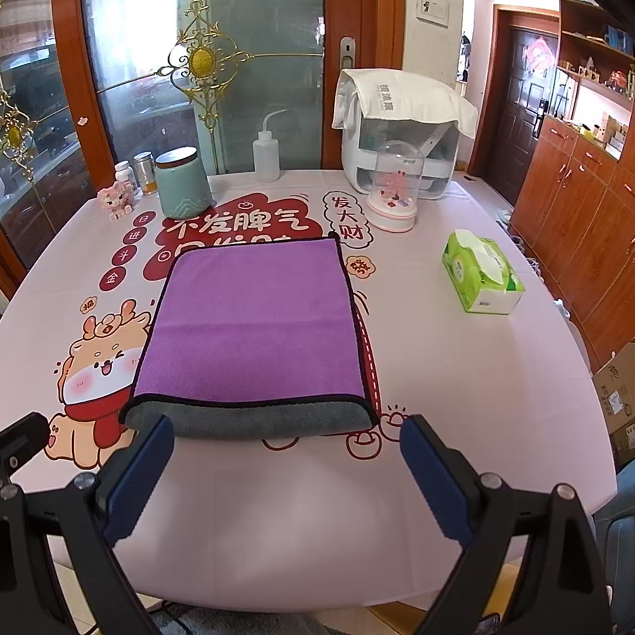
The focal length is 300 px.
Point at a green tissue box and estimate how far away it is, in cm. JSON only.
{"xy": [487, 285], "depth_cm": 37.5}
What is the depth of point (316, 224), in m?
0.56
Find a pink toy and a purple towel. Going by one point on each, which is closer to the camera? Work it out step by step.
Pink toy: at (116, 198), depth ≈ 59.8 cm
Purple towel: at (254, 345), depth ≈ 38.7 cm
Comparison: 38.7 < 59.8
Closer to the camera: purple towel
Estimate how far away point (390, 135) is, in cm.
52.2
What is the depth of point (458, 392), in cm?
34.1
